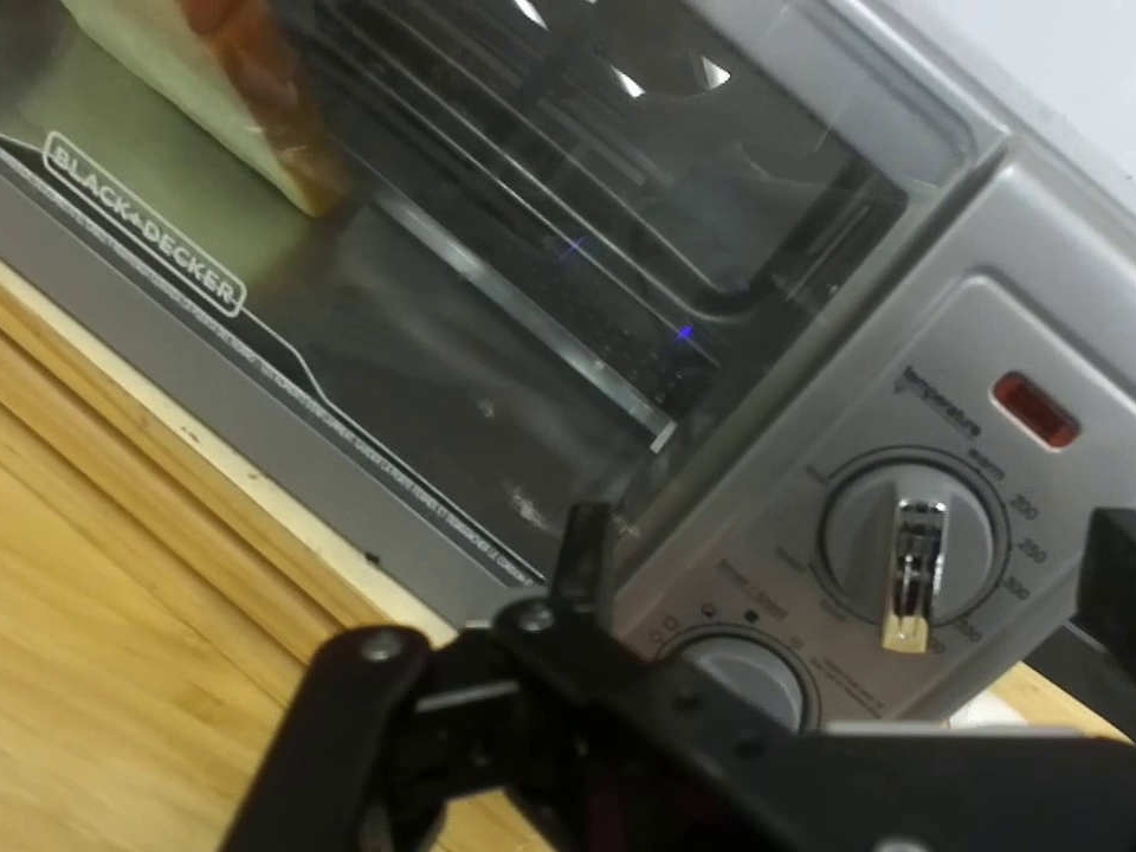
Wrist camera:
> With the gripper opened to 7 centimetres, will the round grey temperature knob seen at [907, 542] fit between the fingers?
Yes.
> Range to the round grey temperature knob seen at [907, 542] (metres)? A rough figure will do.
About 0.18 metres.
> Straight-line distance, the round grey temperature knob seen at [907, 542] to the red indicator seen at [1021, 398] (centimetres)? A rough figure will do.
About 4 centimetres.
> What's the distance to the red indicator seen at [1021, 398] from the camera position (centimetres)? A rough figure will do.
About 18 centimetres.
